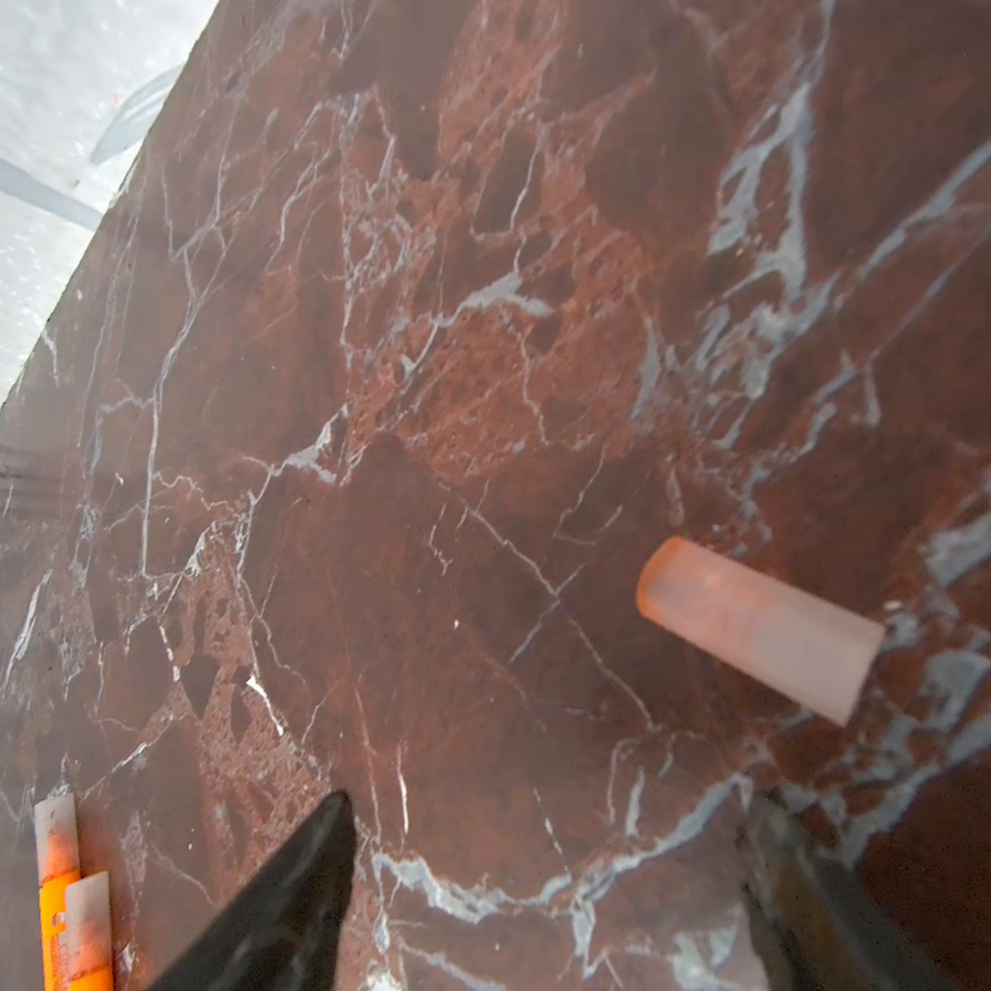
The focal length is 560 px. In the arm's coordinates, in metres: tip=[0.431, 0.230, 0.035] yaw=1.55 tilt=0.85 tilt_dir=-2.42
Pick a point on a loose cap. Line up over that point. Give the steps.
Loose cap: pixel (752, 628)
Going straight down, the gripper lands at: (609, 776)
Gap right in the picture ≈ 0.029 m
Gap up in the picture ≈ 0.030 m
Picture right, in the arm's axes = (cos(yaw), sin(yaw)) = (cos(1.55), sin(1.55)) = (0.021, 1.000)
Picture up, in the arm's axes = (-sin(yaw), cos(yaw)) = (-1.000, 0.021)
Move = gap right · picture right + gap up · picture up = 0.029 · (0.021, 1.000) + 0.030 · (-1.000, 0.021) = (-0.029, 0.030) m
Target = tip + move = (0.431, 0.230) + (-0.029, 0.030) = (0.402, 0.260) m
Distance to move = √((-0.029)² + 0.030²) = 0.042 m
Lined up already (within 0.02 m)? 0.042 ≥ 0.02, so no
